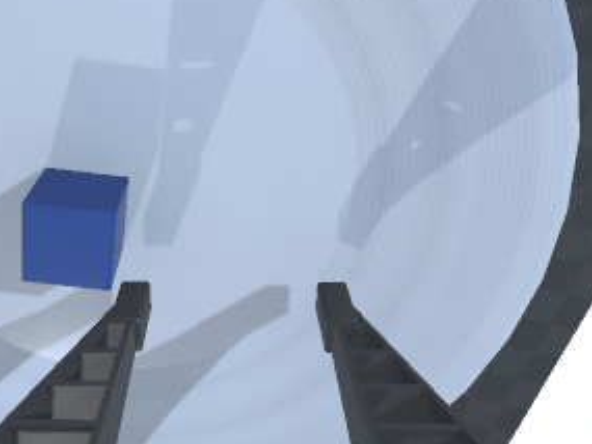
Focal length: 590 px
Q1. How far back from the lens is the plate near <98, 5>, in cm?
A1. About 14.6 centimeters.

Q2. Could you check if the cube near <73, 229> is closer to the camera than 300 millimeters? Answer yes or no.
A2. yes

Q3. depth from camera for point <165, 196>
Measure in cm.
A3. 17.6 centimeters or so.

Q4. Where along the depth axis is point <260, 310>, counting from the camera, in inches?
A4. 7.9 inches from the camera.

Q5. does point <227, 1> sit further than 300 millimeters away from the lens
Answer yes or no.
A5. no

